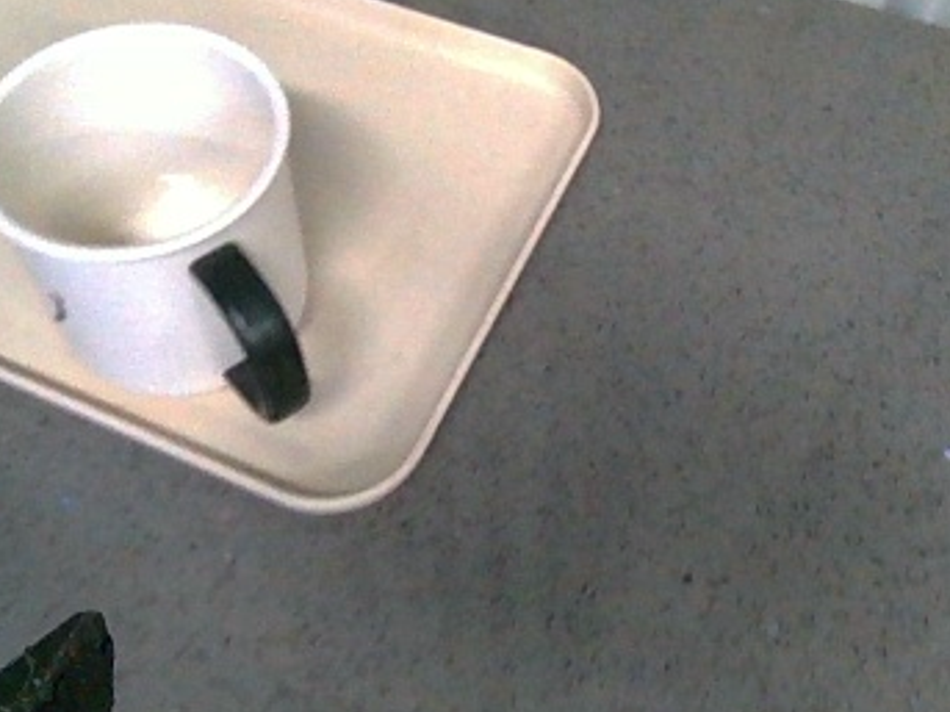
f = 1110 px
Side to side, the width of the mug is about 8.1 centimetres.
The maximum extent of the mug is roughly 11.6 centimetres.
